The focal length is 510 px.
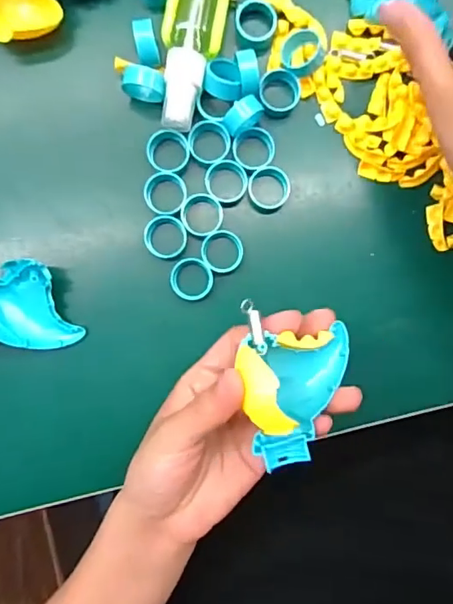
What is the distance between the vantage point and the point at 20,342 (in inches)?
12.37

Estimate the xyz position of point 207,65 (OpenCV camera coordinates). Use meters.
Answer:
(-0.010, -0.138, 0.307)

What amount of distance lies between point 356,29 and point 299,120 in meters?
0.066

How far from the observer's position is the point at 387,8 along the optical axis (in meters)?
0.267

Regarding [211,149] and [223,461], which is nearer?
[223,461]

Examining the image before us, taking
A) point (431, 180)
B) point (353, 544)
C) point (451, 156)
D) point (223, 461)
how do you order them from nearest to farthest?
1. point (451, 156)
2. point (223, 461)
3. point (431, 180)
4. point (353, 544)

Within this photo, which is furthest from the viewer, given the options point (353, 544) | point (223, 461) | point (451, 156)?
point (353, 544)

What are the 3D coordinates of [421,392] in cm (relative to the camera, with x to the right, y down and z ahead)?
(13.0, 6.0, 33.0)

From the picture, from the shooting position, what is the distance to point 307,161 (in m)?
0.329

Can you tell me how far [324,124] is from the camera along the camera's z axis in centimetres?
32.6

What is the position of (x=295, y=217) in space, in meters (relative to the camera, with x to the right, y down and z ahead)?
(0.046, -0.055, 0.333)

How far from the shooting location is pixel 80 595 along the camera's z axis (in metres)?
0.308

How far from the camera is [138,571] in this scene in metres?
0.294

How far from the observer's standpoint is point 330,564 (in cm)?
36.9

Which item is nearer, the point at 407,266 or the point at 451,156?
the point at 451,156

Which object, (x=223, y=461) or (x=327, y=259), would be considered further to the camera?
(x=327, y=259)

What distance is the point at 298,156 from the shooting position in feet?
1.082

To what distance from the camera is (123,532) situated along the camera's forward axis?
0.287m

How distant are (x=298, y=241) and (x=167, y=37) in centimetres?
14.4

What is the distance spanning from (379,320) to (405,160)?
0.341 feet

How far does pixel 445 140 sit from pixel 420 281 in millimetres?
102

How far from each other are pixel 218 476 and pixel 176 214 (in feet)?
0.518

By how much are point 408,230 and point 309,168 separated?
0.076 m
